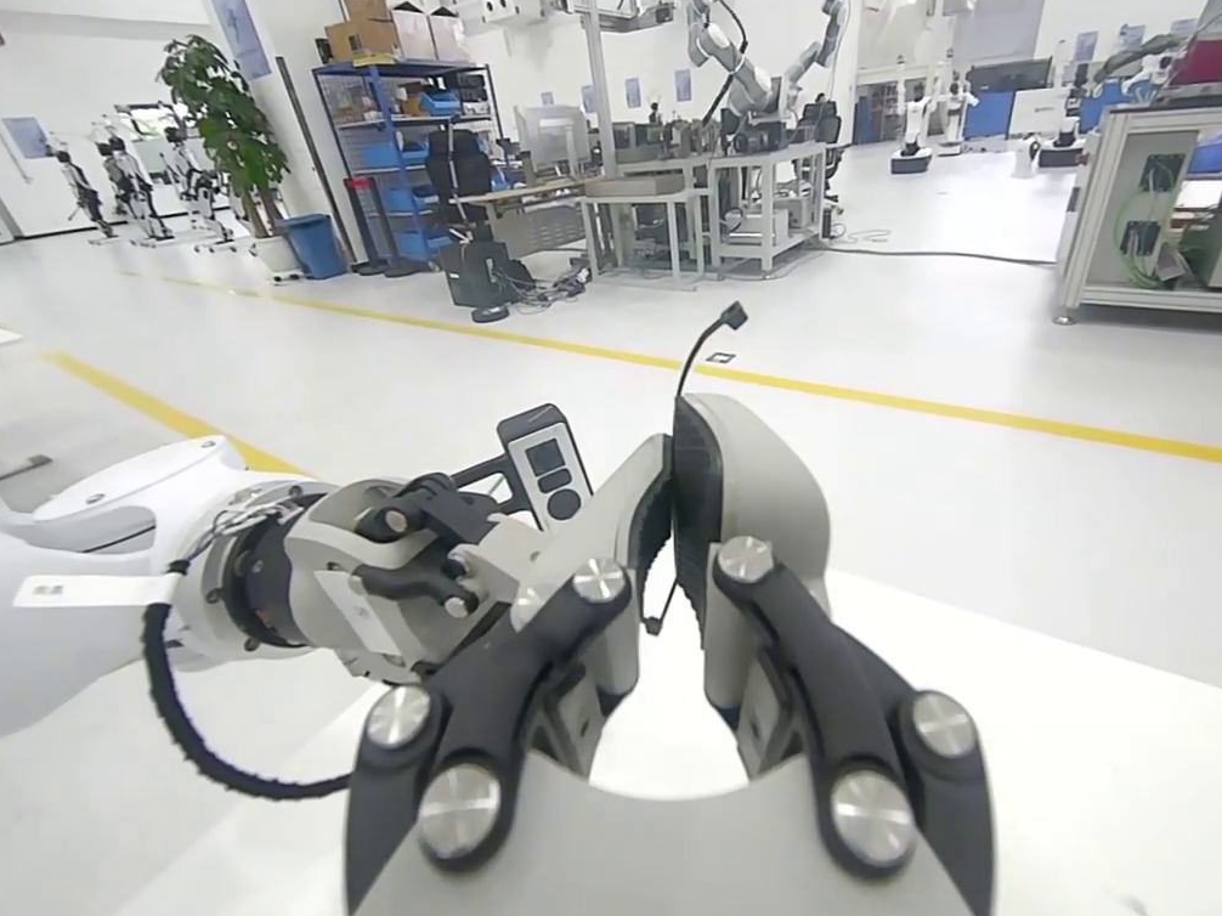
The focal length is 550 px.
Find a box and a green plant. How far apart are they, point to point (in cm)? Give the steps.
Box: pixel (448, 32), depth ≈ 453.4 cm
Green plant: pixel (201, 77), depth ≈ 410.9 cm
Difference across the image ≈ 182.6 cm
Depth difference = 453.4 - 410.9 = 42.5 cm
Straight-line distance = sqrt(difference across the image^2 + depth difference^2) = sqrt(182.6^2 + 42.5^2) = 187.5 cm
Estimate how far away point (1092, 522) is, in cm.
149.9
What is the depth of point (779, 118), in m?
3.77
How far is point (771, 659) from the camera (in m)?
0.08
